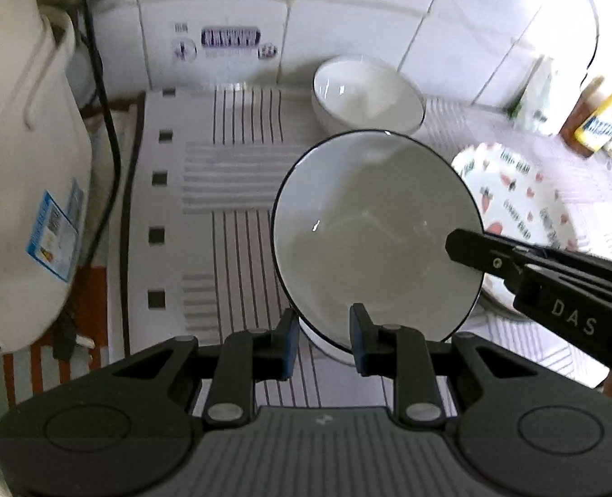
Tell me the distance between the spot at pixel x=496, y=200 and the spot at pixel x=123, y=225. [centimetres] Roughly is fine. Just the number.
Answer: 39
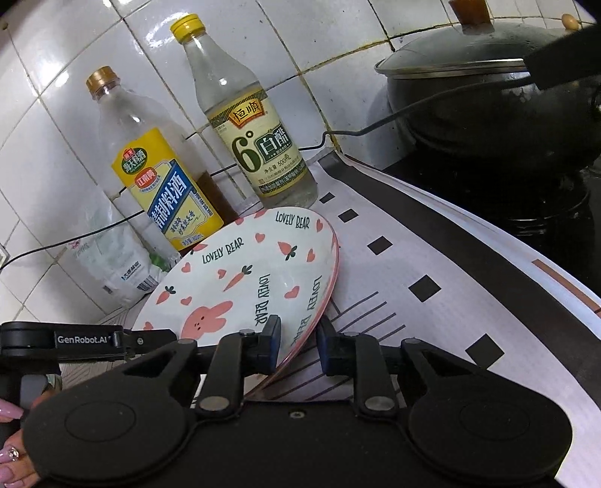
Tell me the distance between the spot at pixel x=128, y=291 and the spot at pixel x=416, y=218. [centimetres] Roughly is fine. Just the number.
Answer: 33
